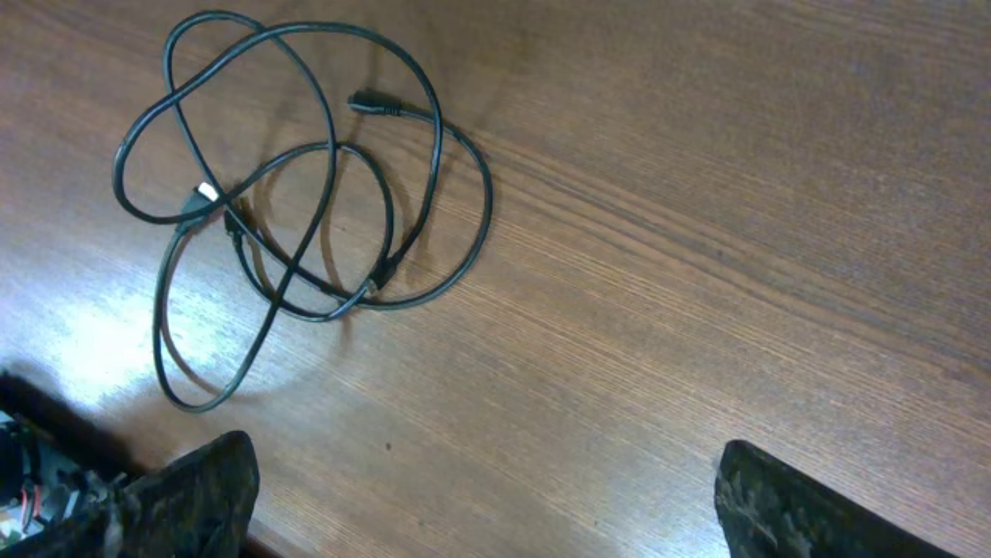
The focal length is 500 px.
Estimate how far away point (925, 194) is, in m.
0.293
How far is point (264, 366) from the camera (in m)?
0.393
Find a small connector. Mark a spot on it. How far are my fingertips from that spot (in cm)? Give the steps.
Where the fingertips would meet: pixel (490, 463), depth ≈ 9.5 cm
Small connector: pixel (369, 101), depth ≈ 38.3 cm
Ahead = object depth - fingertip depth = 38.3 - 9.5 = 28.8 cm
Right of the fingertips ≈ -9.3 cm
Down from the fingertips ≈ -17.0 cm
Distance = sqrt(ahead^2 + right^2 + down^2) = sqrt(28.8^2 + (-9.3)^2 + (-17.0)^2) = 34.7 cm
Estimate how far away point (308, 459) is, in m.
0.378
